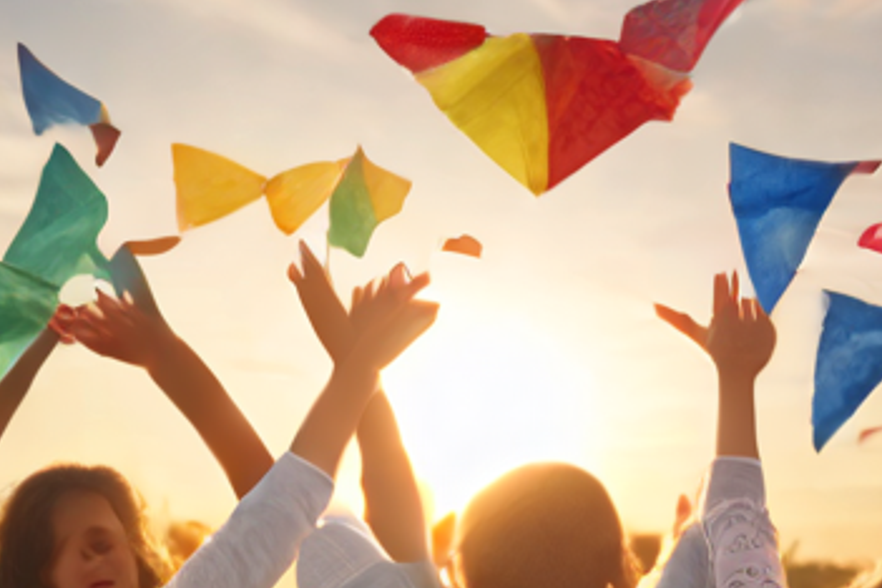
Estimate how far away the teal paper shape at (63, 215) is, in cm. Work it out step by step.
Edges: (58, 143), (59, 287)
Actual span ≈ 32.6 cm
Apparent span = √((59 - 58)² + (287 - 143)²) = 144 px
Focal length ≈ 1180 px
Depth = focal length × actual span / apparent span = 1180 × 32.6 / 144 = 267.1 cm
